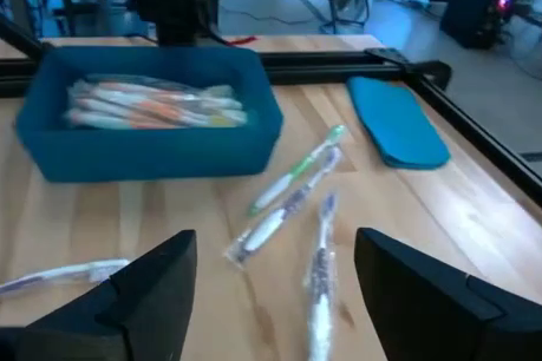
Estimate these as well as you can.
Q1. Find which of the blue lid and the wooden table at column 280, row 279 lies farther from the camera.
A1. blue lid

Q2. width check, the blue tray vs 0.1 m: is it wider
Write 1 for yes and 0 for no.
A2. 1

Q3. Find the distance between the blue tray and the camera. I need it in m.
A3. 0.431

